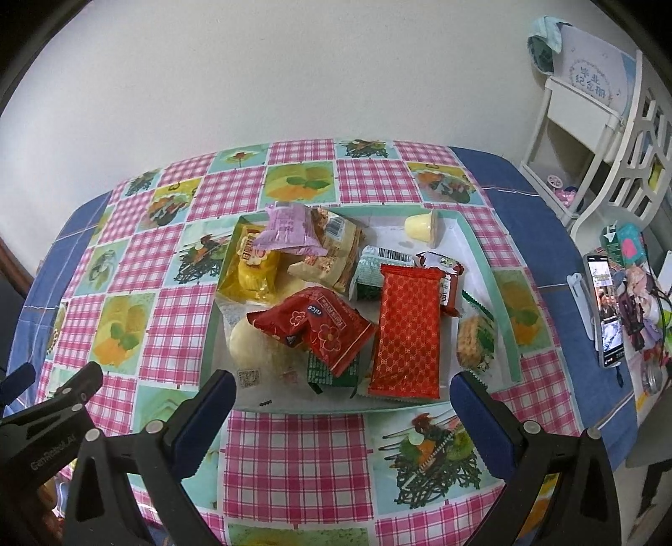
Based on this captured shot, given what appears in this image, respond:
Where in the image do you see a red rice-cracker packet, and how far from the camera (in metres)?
(320, 324), 0.175 metres

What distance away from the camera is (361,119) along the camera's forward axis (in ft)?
1.419

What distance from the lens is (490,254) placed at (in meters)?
0.310

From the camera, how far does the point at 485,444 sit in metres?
0.067

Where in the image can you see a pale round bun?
[248,339]

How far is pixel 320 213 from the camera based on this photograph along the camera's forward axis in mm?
288

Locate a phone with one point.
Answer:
[605, 305]

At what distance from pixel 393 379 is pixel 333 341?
67 millimetres

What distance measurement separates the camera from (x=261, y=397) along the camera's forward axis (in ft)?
0.634

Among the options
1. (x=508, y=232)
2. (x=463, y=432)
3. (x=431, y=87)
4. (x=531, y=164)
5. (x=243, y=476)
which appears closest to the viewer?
(x=243, y=476)

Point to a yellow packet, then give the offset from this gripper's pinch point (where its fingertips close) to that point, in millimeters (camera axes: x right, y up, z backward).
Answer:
[252,268], offset (-89, 64, -118)

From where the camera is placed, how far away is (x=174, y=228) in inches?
13.59

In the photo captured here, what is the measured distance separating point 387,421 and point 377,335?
0.077 meters

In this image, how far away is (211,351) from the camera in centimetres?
22.0

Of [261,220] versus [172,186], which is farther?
[172,186]

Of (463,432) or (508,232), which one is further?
(508,232)

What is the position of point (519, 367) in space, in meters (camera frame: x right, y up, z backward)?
(0.171, -0.068, -0.197)

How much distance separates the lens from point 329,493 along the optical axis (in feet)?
0.541

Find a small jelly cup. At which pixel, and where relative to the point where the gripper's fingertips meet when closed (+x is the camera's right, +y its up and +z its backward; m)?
(421,224), offset (0.096, 0.122, -0.162)

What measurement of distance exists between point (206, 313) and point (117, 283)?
199 millimetres

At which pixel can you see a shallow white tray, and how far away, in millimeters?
(475, 248), 284 millimeters

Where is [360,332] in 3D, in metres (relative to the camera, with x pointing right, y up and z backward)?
(0.016, -0.029, -0.206)

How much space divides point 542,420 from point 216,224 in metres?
0.489
